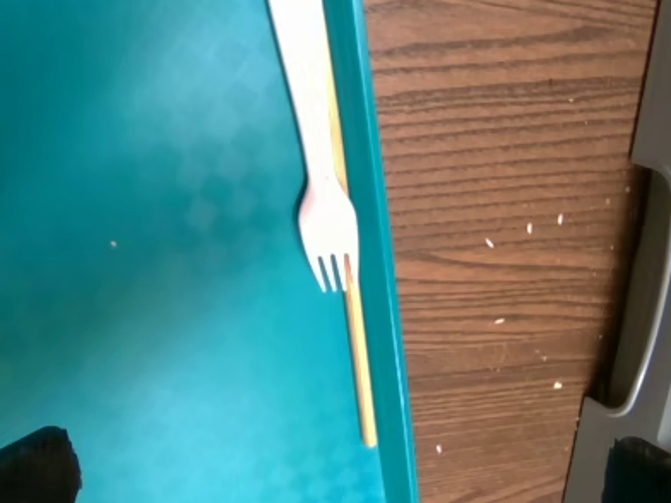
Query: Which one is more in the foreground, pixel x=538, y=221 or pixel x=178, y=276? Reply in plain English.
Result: Between pixel x=538, y=221 and pixel x=178, y=276, the one more in the foreground is pixel x=178, y=276.
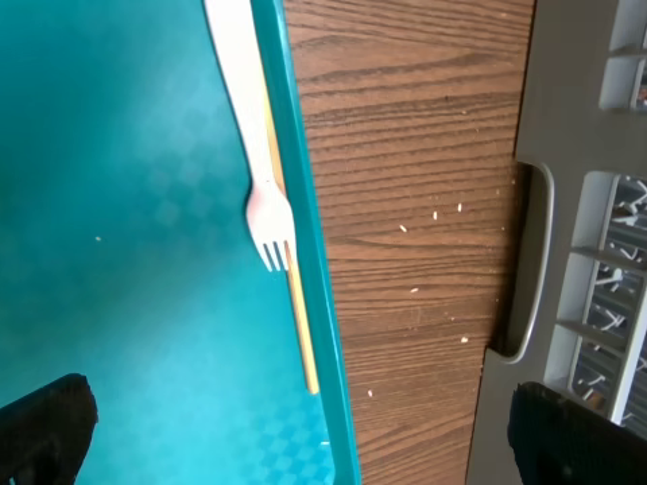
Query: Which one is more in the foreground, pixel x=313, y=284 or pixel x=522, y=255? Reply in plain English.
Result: Between pixel x=313, y=284 and pixel x=522, y=255, the one more in the foreground is pixel x=313, y=284.
